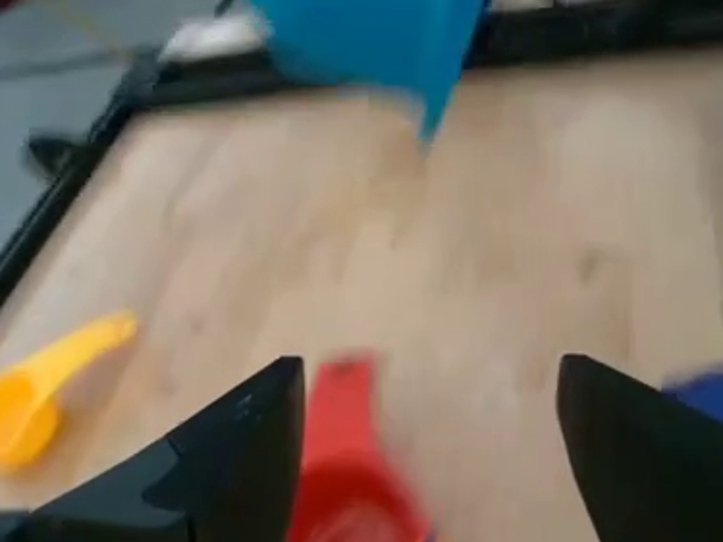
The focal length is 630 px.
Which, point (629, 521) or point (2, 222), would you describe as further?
point (2, 222)

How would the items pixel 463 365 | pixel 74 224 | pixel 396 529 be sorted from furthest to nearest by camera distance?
pixel 74 224 > pixel 463 365 > pixel 396 529

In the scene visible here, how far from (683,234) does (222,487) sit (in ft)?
1.225

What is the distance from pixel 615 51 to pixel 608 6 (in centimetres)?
4.3

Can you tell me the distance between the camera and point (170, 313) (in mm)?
459

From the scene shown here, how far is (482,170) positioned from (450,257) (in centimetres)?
8.5

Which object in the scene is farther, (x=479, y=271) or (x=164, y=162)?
(x=164, y=162)

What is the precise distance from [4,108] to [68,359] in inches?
115.10

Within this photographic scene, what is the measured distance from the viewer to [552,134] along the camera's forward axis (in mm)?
463

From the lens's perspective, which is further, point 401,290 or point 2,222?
point 2,222

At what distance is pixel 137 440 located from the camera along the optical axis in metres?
0.394

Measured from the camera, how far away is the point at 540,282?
382 mm

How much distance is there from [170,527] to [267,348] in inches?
14.20

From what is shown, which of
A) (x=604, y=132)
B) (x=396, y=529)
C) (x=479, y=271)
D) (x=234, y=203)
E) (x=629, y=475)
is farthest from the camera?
(x=234, y=203)

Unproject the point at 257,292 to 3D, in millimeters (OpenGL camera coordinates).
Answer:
(-74, -15, -448)

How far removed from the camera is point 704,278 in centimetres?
35.0

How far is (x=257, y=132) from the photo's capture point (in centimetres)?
58.0

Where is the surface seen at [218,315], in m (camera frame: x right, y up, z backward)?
(-0.101, -0.031, -0.443)

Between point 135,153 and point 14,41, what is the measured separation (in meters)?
3.362

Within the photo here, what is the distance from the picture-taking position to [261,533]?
0.081m

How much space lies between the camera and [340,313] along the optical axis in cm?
41.2

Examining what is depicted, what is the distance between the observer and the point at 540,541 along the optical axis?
0.941ft

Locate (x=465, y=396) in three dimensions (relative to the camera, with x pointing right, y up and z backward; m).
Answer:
(0.058, -0.070, -0.347)
